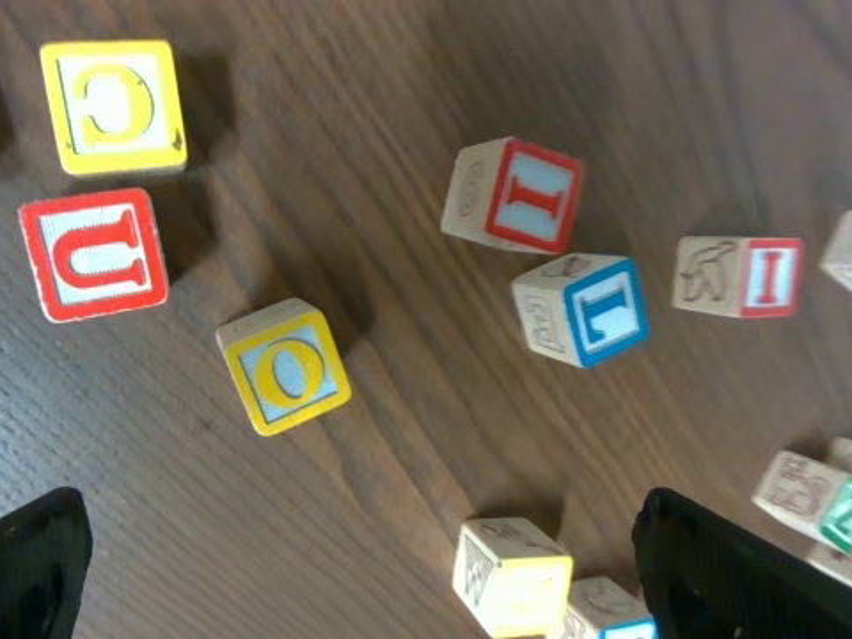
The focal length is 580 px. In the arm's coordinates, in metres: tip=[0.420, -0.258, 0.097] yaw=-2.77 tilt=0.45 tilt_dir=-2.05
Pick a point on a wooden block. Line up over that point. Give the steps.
Wooden block: at (276, 345)
Going straight down, the gripper lands at: (266, 399)
Gap right in the image: about 0.003 m
Gap up in the image: about 0.015 m
Image right, in the arm's axes = (cos(yaw), sin(yaw)) = (cos(-2.77), sin(-2.77)) = (-0.932, -0.363)
Image up, in the arm's axes = (-sin(yaw), cos(yaw)) = (0.363, -0.932)
Move = gap right * image right + gap up * image up = 0.003 * (-0.932, -0.363) + 0.015 * (0.363, -0.932) = (0.003, -0.015) m
Target = tip + move = (0.420, -0.258) + (0.003, -0.015) = (0.423, -0.273) m
Distance to move = sqrt(0.003^2 + (-0.015)^2) = 0.015 m
Lined up already (within 0.02 m)? 0.015 < 0.02, so yes
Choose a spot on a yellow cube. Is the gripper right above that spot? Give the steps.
Yellow cube: at (110, 78)
Going straight down, the gripper lands at: (266, 399)
Gap right in the image: about -0.036 m
Gap up in the image: about 0.083 m
Image right, in the arm's axes = (cos(yaw), sin(yaw)) = (cos(-2.77), sin(-2.77)) = (-0.932, -0.363)
Image up, in the arm's axes = (-sin(yaw), cos(yaw)) = (0.363, -0.932)
Move = gap right * image right + gap up * image up = -0.036 * (-0.932, -0.363) + 0.083 * (0.363, -0.932) = (0.064, -0.064) m
Target = tip + move = (0.420, -0.258) + (0.064, -0.064) = (0.484, -0.322) m
Distance to move = sqrt(0.064^2 + (-0.064)^2) = 0.091 m
Lined up (within 0.02 m)? 0.091 >= 0.02, so no
